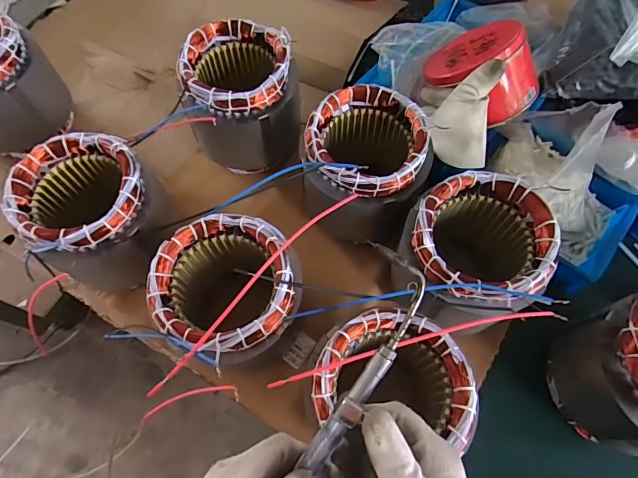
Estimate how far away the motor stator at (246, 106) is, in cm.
58.1
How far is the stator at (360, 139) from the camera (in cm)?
52.8
